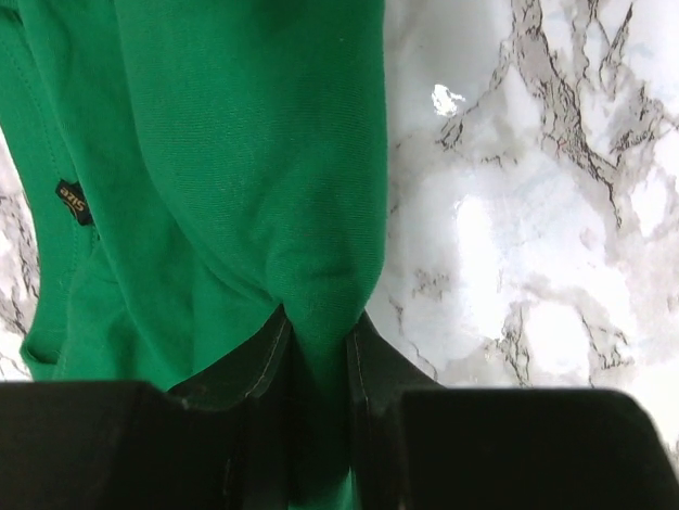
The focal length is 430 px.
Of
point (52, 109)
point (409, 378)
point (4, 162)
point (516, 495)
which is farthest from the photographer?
point (4, 162)

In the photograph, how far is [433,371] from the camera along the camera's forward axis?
0.183m

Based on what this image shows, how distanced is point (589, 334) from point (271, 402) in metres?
0.161

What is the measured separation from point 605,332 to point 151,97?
0.650 ft

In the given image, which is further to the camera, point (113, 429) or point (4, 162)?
point (4, 162)

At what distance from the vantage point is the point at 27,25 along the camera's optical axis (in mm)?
147

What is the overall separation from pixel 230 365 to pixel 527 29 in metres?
0.163

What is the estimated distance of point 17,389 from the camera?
34 mm

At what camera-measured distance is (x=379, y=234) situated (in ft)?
0.412

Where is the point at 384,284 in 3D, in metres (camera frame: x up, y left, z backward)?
(-0.013, -0.019, -0.178)

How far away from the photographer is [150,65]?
128 millimetres

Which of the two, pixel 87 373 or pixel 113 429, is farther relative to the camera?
pixel 87 373

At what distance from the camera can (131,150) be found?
0.497 feet

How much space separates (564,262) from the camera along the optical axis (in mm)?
176

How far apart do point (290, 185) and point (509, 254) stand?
0.341ft

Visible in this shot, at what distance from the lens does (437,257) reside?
6.94 inches

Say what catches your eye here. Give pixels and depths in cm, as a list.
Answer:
- t-shirt (241,156): 12.0 cm
- small dark label (73,202): 16.3 cm

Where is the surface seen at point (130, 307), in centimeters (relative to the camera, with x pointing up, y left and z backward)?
(-1.9, 7.7, -15.5)
